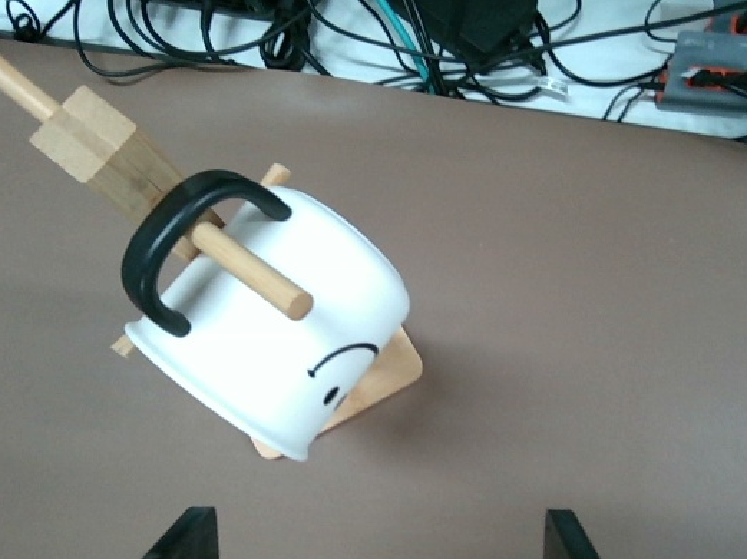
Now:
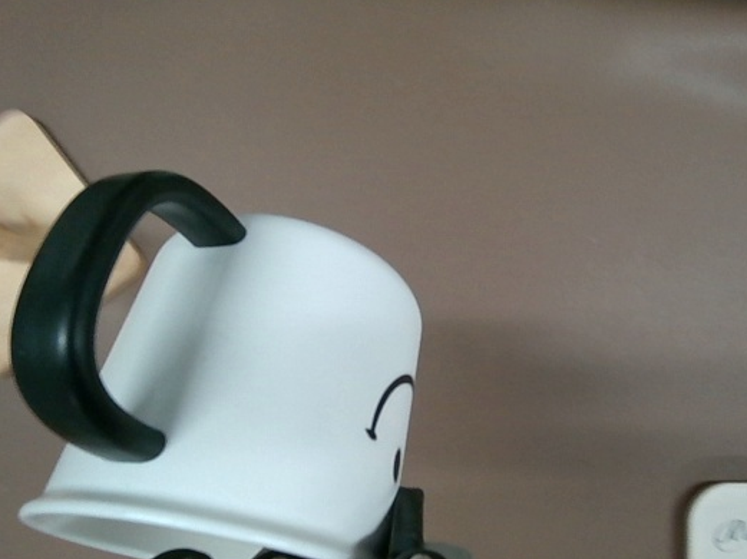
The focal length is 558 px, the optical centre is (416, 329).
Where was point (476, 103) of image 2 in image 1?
[742, 267]
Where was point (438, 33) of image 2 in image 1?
[709, 203]
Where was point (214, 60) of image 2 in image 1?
[508, 203]
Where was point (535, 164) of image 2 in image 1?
out of view
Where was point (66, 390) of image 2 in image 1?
on the gripper
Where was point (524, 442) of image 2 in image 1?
out of view
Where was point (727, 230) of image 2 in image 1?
out of view
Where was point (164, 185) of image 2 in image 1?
on the gripper
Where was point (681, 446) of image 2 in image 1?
out of view
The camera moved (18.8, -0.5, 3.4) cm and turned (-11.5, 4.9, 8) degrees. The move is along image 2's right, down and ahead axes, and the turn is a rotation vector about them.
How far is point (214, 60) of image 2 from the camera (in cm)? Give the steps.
Match in image 1: (508, 203)
Lens distortion: small
With the camera's turn undone = (508, 203) rotated by (11.5, -4.9, -8) degrees = (437, 71)
Shift in x = 437 - 214 = 223 px
Pixels from centre = 437 - 416 = 21 px
Depth = (focal length * move right - pixels from centre * move ahead) / shift = (558 * 18.8 - 21 * 3.4) / 223 = (10490.4 - 71.4) / 223 = 10419 / 223 = 46.7 cm
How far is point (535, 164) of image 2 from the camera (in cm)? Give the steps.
Match in image 1: out of view, so can't triangulate
Depth by eye ~ 47.3 cm
